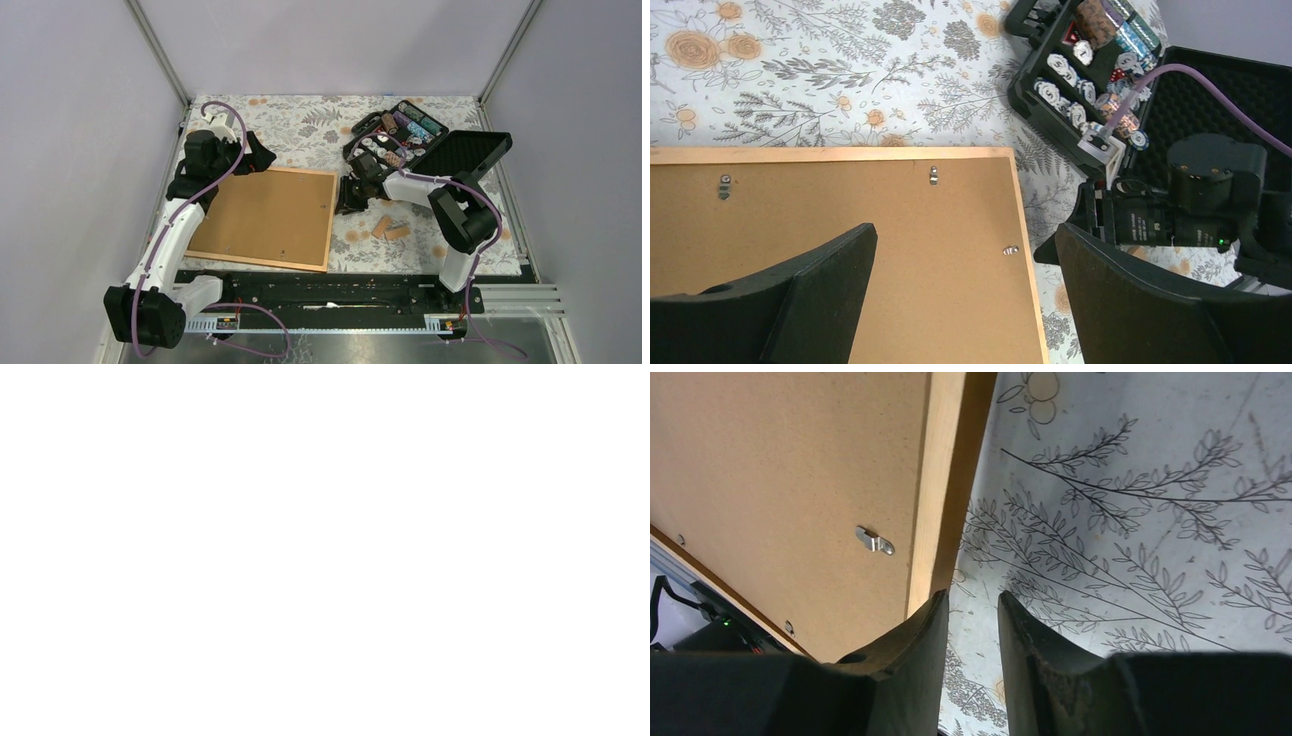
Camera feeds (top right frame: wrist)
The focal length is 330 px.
the floral counter near (839, 67) observed depth - 37 centimetres
farther from lens, the spot at (676, 201) or the spot at (822, 59) - the spot at (822, 59)
the floral counter near (839, 67) distance from the spot at (999, 233) - 27 centimetres
the spot at (1162, 150) depth estimate - 52 centimetres
